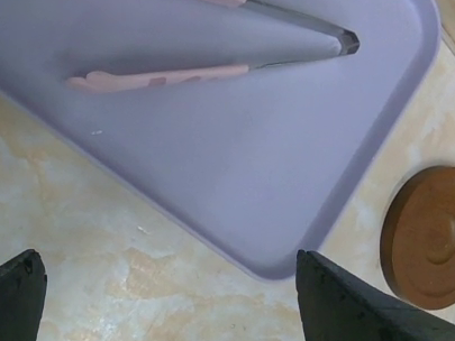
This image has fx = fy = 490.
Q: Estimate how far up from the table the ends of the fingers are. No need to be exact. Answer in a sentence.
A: The tips are 0.12 metres up.
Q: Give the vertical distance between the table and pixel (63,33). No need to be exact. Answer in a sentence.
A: Its height is 0.00 metres.
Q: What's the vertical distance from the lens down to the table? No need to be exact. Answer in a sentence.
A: It's 0.25 metres up.
